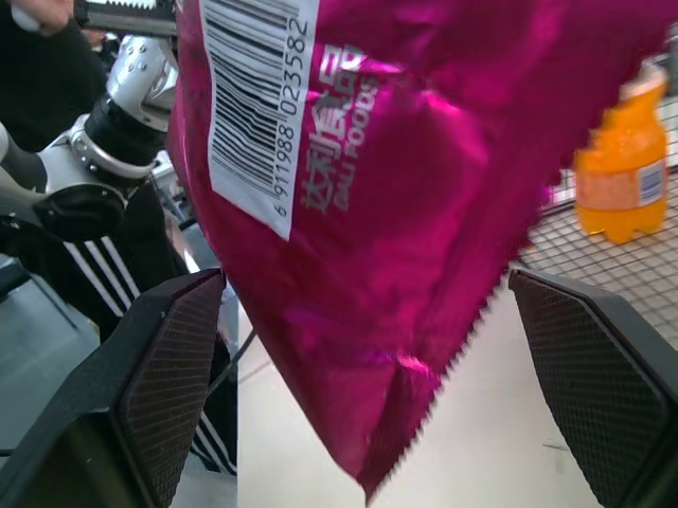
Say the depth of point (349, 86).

7.4 centimeters.

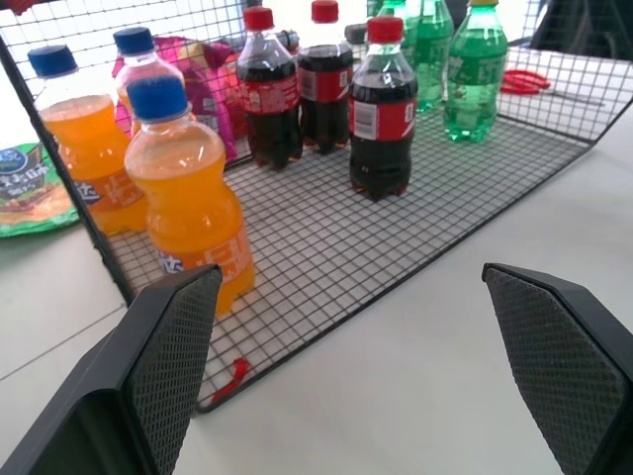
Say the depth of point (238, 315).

28.4 centimeters.

